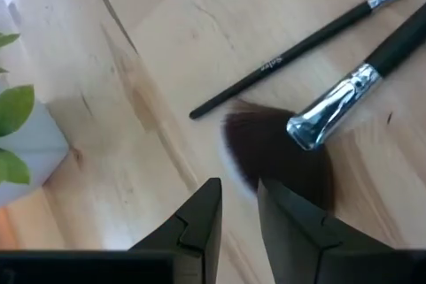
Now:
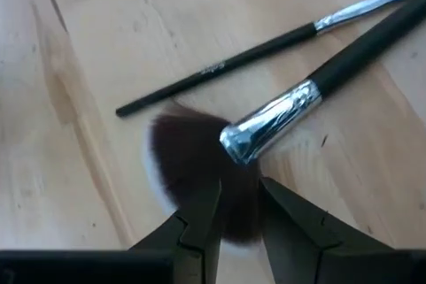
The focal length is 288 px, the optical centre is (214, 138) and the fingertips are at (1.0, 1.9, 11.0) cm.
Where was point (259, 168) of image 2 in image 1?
[326, 151]
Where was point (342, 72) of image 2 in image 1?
[401, 50]
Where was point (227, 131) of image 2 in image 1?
[292, 121]
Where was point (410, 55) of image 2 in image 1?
out of view
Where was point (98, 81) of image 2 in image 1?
[170, 90]
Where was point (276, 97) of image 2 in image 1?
[336, 84]
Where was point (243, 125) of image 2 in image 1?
[307, 114]
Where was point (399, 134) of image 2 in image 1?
out of view
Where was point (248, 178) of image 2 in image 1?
[317, 162]
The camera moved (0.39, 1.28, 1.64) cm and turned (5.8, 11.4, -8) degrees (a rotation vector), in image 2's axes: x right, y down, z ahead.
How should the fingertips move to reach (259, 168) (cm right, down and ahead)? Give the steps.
In image 1: (326, 151)
Lens distortion: small
Without the rotation = (326, 151) rotated by (-5.8, -11.4, 8) degrees = (260, 190)
Disparity in y = 190 − 168 = 22 px
Pixels from centre = 190 − 138 = 52 px
Depth = (focal length × move down − pixels from centre × move ahead) ÷ disparity = (288 × 1.28 − 52 × 1.64) ÷ 22 = (368.64 − 85.28) ÷ 22 = 283.36 ÷ 22 = 12.9 cm
Right of the camera = (x − centre x) × depth ÷ focal length = (259 − 214) × 12.9 ÷ 288 = 2.0 cm
Down from the camera = (y − centre y) × depth ÷ focal length = (168 − 138) × 12.9 ÷ 288 = 1.3 cm
From the fingertips = (right, down, depth) − fingertips = (2.0, 1.3, 12.9) − (1.0, 1.9, 11.0) = (1.0, -0.6, 1.9) cm
Between the fingers? no
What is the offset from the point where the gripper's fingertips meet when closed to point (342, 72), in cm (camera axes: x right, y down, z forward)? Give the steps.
In image 1: (401, 50)
Lens distortion: small
Without the rotation = (401, 50) rotated by (-5.8, -11.4, 8) degrees = (332, 108)
Disparity in y = 108 − 72 = 36 px
Pixels from centre = 108 − 138 = -30 px
Depth = (focal length × move down − pixels from centre × move ahead) ÷ disparity = (288 × 1.28 − (-30) × 1.64) ÷ 36 = (368.64 − (-49.2)) ÷ 36 = 417.84 ÷ 36 = 11.6 cm
Right of the camera = (x − centre x) × depth ÷ focal length = (342 − 214) × 11.6 ÷ 288 = 5.2 cm
Down from the camera = (y − centre y) × depth ÷ focal length = (72 − 138) × 11.6 ÷ 288 = -2.7 cm
From the fingertips = (right, down, depth) − fingertips = (5.2, -2.7, 11.6) − (1.0, 1.9, 11.0) = (4.2, -4.6, 0.6) cm
Between the fingers? no
